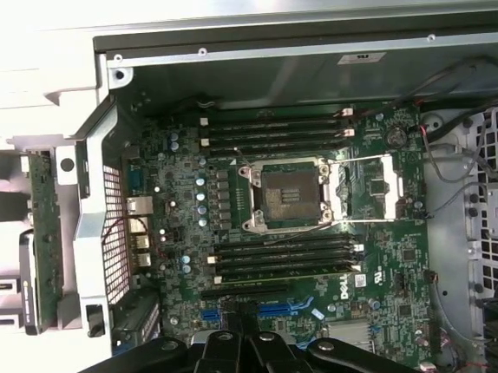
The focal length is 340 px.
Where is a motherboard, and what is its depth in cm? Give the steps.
Pixel: (286, 211)
Endpoints: (273, 108), (285, 336)
Size in the image = √((285 - 273)² + (336 - 108)²) = 228 px
Actual size ≈ 23.7 cm
Distance from the camera = focal length × actual size / size in the image = 340 × 23.7 / 228 = 35.3 cm
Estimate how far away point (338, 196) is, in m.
0.342
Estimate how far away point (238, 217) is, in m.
0.352
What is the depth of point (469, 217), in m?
0.366
